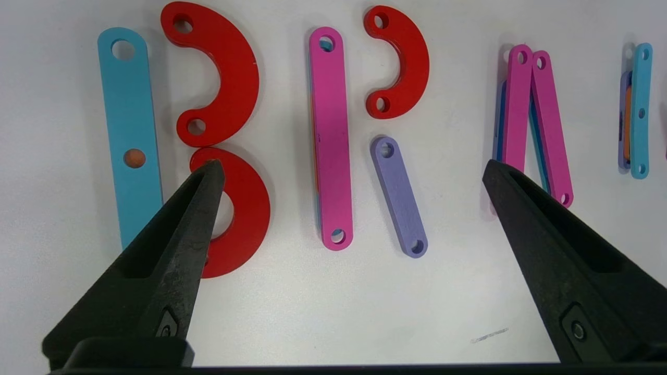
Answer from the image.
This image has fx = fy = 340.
Would you mind estimating how wide the pink bar at pixel x=327, y=61 is in inches? Reply in plain English.
Measured across, the pink bar at pixel x=327, y=61 comes to 0.8 inches.
I'd like the distance from the camera to the pink bar at pixel x=327, y=61. In inches, please. Reply in plain English.
Relative to the camera, the pink bar at pixel x=327, y=61 sits at a depth of 7.7 inches.
how big is the pink bar at pixel x=327, y=61 lengthwise
In inches, please. Reply in plain English.
Along its longest axis, the pink bar at pixel x=327, y=61 measures 5.2 inches.
